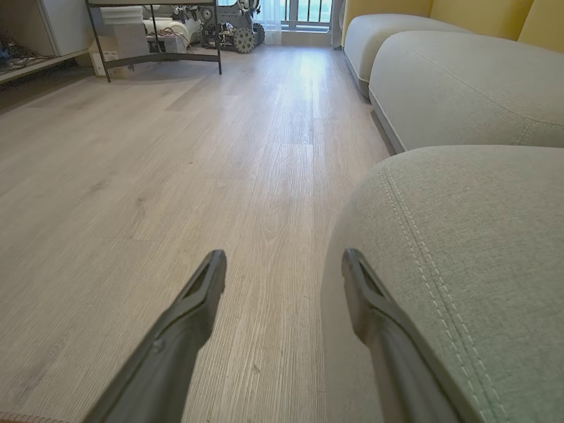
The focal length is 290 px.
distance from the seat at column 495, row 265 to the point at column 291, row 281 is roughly 463mm
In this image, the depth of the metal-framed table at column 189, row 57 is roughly 2043mm.
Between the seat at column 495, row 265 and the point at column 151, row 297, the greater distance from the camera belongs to the point at column 151, row 297.
